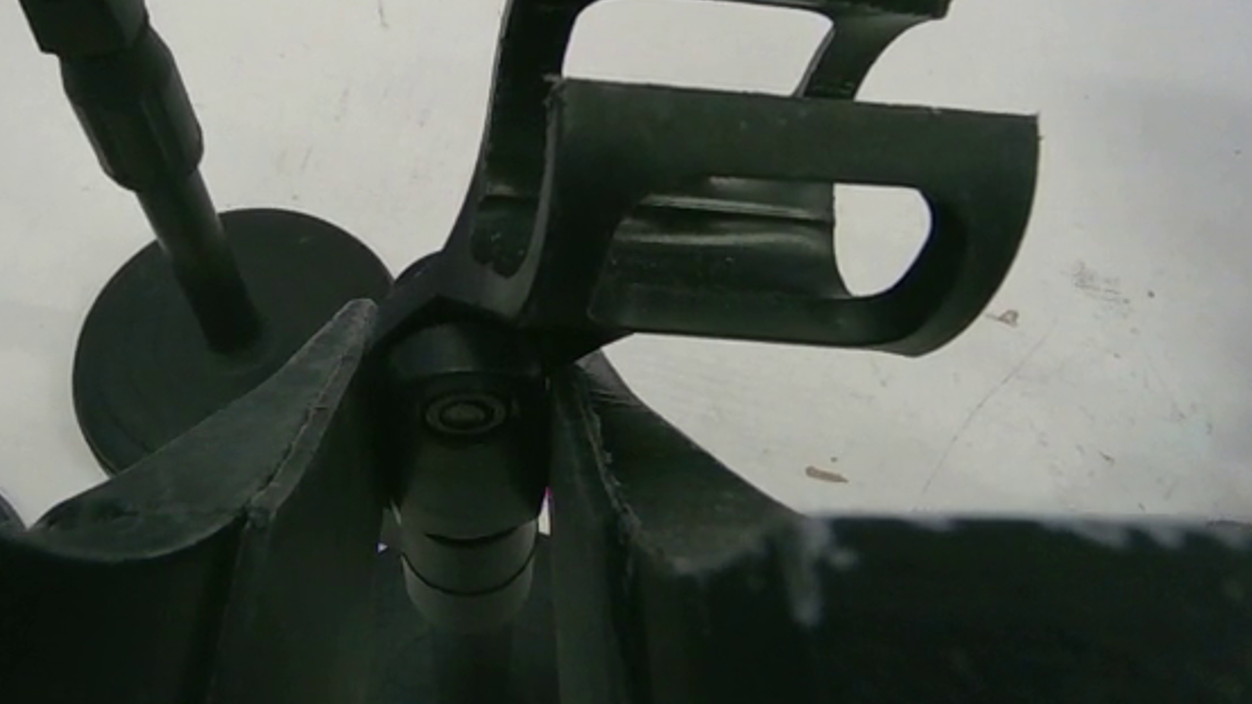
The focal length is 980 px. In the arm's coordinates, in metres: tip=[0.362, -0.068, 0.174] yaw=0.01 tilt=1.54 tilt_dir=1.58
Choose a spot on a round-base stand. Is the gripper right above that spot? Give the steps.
Round-base stand: pixel (157, 381)
Going straight down, the gripper lands at: (468, 329)
Error right in the image ≈ -0.101 m
Error up in the image ≈ 0.067 m (measured in the arm's xy plane; from this camera angle, the point appears below the landing spot)
Image right, in the arm's axes = (cos(yaw), sin(yaw)) = (cos(0.01), sin(0.01)) = (1.000, 0.010)
Image up, in the arm's axes = (-sin(yaw), cos(yaw)) = (-0.010, 1.000)
Move = error right * image right + error up * image up = -0.101 * (1.000, 0.010) + 0.067 * (-0.010, 1.000) = (-0.102, 0.066) m
New position = tip + move = (0.362, -0.068) + (-0.102, 0.066) = (0.260, -0.002) m
Length of the move = sqrt((-0.102)^2 + 0.066^2) = 0.121 m
Lined up (within 0.02 m)? 0.121 >= 0.02, so no
